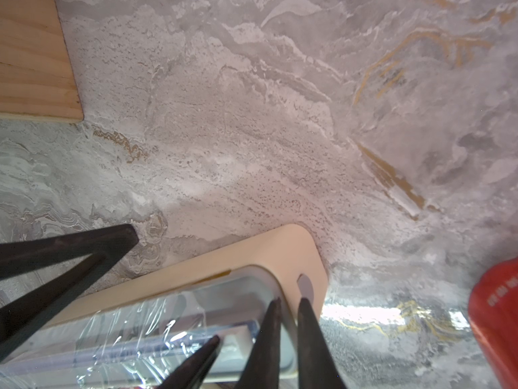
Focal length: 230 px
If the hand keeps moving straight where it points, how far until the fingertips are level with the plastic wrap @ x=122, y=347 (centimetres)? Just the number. 1.3
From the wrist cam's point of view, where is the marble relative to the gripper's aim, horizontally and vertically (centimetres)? right: 5.9 / up: 6.2
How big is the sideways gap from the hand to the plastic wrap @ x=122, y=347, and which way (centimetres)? left: 9.5
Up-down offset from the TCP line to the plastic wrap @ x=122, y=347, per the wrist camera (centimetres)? down: 4.9
